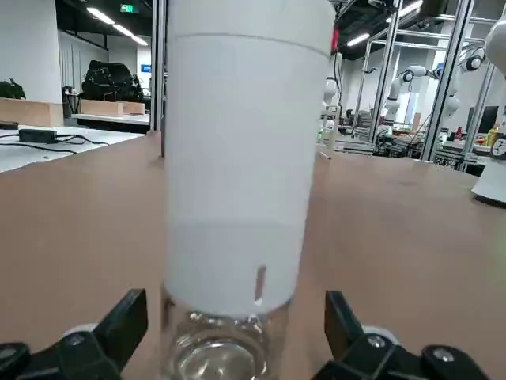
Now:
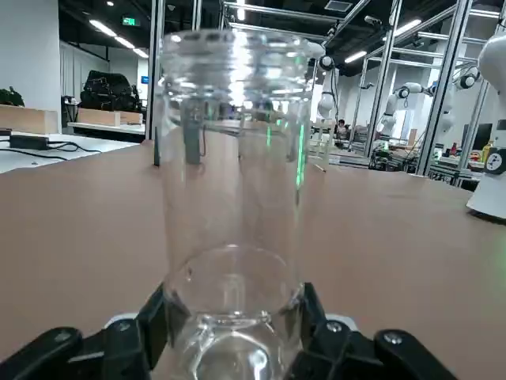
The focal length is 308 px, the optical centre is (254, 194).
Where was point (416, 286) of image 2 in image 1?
[424, 272]
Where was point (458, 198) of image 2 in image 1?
[463, 183]
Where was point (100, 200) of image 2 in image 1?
[113, 193]
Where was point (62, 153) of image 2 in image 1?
[70, 146]
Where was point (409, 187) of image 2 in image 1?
[415, 173]
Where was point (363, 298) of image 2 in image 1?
[374, 285]
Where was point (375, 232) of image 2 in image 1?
[382, 219]
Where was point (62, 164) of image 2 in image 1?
[71, 157]
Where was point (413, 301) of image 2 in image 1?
[421, 286]
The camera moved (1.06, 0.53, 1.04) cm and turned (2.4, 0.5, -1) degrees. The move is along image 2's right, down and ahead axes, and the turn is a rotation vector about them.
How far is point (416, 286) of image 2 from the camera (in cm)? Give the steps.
Match in image 1: (424, 272)
Lens distortion: small
Corrected for the turn = (424, 272) rotated by (-2.4, -0.5, 1) degrees = (421, 288)
Parallax in x = 421 − 416 = 5 px, too small to triangulate
Depth ≈ 30.9 cm
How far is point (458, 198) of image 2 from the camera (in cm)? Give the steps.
Match in image 1: (463, 183)
Lens distortion: small
Corrected for the turn = (463, 183) rotated by (-2.4, -0.5, 1) degrees = (459, 200)
Parallax in y = 200 − 198 = 2 px, too small to triangulate
Depth ≈ 85.7 cm
